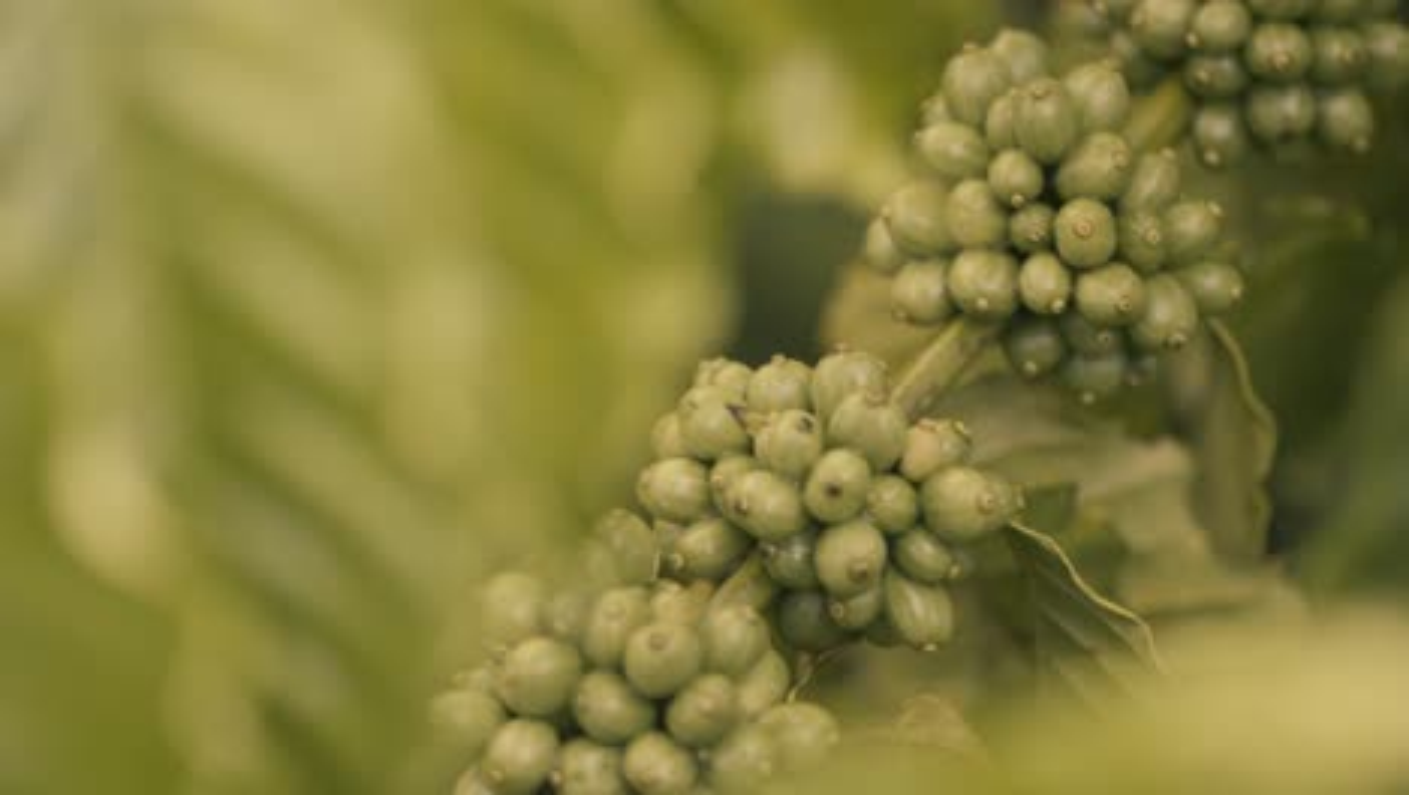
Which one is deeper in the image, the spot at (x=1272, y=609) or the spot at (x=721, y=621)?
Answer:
The spot at (x=1272, y=609).
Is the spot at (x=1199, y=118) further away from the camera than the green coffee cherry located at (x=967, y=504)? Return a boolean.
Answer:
True
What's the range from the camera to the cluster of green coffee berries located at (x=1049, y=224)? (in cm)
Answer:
41.2 cm.
